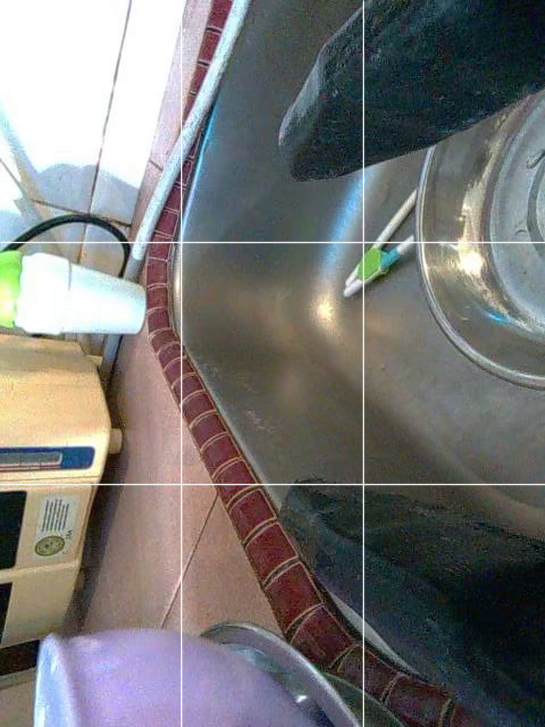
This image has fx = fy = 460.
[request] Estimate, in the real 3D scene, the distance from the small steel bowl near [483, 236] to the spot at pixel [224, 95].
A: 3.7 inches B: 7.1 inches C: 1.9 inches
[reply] B
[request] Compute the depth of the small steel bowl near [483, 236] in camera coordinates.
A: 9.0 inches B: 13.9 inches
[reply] A
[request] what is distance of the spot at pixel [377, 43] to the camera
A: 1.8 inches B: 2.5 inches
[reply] B
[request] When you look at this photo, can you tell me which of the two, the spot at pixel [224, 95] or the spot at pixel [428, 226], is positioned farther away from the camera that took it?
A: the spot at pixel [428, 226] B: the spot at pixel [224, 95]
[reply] B
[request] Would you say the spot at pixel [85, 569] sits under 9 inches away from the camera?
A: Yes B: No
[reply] B
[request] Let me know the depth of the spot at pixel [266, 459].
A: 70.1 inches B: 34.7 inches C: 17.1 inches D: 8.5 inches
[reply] D
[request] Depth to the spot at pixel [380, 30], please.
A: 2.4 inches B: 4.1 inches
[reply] A
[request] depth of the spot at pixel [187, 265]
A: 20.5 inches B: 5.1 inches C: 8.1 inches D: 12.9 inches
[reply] D
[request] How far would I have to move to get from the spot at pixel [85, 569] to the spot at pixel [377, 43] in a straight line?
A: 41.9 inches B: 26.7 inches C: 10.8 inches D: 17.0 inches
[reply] D
